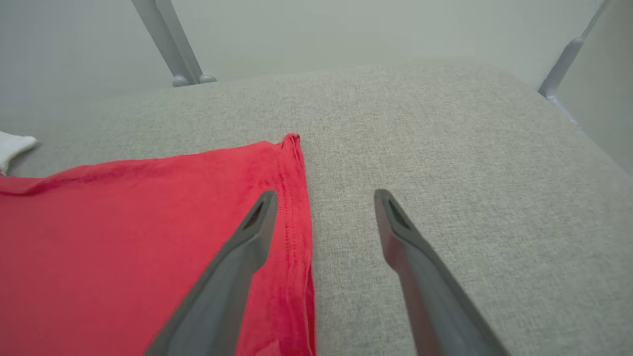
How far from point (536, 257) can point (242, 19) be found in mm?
590

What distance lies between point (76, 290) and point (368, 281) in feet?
0.578

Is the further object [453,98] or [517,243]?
[453,98]

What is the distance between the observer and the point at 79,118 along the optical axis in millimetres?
267

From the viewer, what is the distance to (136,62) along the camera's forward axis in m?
0.550

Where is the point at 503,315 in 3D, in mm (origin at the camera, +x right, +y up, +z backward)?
(100, -74, -127)

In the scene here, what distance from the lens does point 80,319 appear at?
0.434 feet

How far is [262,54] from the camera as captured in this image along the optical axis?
0.557 metres

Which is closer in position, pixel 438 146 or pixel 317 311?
pixel 317 311

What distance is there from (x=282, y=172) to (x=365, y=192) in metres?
0.063

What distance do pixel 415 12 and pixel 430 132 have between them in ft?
1.477

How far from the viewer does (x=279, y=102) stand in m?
0.257

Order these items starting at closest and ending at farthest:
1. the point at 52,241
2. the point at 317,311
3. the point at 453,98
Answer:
1. the point at 317,311
2. the point at 52,241
3. the point at 453,98

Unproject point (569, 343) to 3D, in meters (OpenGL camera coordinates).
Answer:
(0.131, -0.086, -0.117)

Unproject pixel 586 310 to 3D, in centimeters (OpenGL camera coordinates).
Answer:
(15.0, -7.4, -12.6)

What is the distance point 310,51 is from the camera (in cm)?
56.3

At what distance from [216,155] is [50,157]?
176mm

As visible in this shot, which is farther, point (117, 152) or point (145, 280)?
point (117, 152)

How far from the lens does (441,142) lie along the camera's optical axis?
206 millimetres

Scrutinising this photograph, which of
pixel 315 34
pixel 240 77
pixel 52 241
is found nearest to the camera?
pixel 52 241

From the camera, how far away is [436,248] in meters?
0.150

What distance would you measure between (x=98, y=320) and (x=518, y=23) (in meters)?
0.851

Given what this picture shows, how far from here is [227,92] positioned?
0.283 meters
